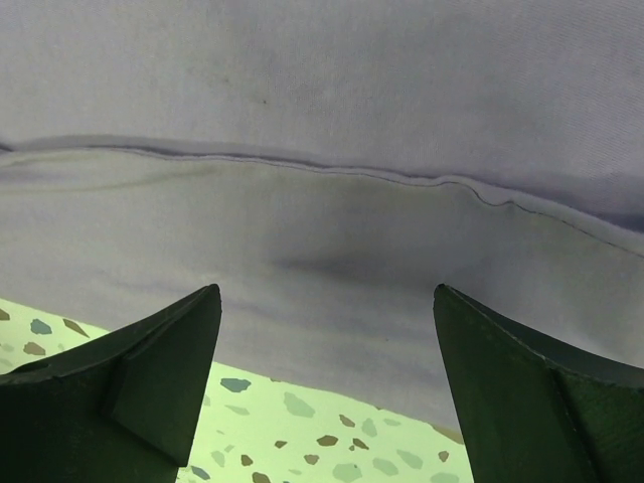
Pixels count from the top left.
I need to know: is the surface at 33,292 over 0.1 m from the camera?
Yes
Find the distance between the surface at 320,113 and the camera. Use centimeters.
Somewhere near 13.8 cm.
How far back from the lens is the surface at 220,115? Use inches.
Roughly 5.8 in from the viewpoint.
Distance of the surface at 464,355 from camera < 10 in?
Yes
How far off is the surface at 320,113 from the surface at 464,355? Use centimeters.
About 9.2 cm.
